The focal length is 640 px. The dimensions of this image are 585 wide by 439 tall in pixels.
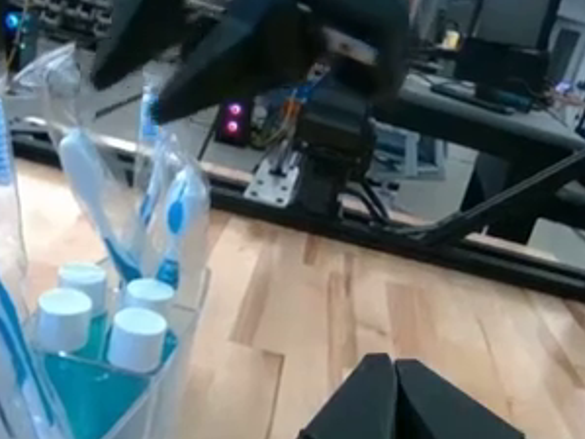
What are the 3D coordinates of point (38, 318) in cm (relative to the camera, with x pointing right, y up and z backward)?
(-10.7, -4.2, -27.2)

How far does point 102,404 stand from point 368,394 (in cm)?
21.0

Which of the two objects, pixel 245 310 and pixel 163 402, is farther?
pixel 245 310

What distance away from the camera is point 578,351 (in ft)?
1.940

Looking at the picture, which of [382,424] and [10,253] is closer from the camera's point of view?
[382,424]

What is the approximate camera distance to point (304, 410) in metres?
0.404

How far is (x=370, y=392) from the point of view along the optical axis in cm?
8.7

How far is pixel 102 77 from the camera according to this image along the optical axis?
0.305m

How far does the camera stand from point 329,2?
0.286 meters

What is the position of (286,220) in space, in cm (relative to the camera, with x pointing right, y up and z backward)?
(-0.6, -0.2, -72.7)

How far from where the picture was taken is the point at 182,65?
0.295 metres

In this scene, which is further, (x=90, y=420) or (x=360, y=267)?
(x=360, y=267)

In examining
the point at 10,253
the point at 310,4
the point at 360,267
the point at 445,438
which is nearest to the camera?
the point at 445,438

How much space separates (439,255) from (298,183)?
184 mm

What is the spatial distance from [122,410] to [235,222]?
439mm

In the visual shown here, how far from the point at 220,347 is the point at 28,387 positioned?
22.2 cm

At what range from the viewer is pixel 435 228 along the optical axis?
29.13 inches

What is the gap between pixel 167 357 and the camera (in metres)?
0.287

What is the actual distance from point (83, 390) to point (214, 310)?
23.8 centimetres

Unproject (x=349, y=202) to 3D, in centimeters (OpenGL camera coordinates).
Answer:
(7.1, 1.9, -78.4)

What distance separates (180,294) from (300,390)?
14.2 centimetres

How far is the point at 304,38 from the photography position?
306 millimetres

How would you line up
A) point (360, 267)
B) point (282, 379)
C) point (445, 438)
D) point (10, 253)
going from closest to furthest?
point (445, 438), point (10, 253), point (282, 379), point (360, 267)
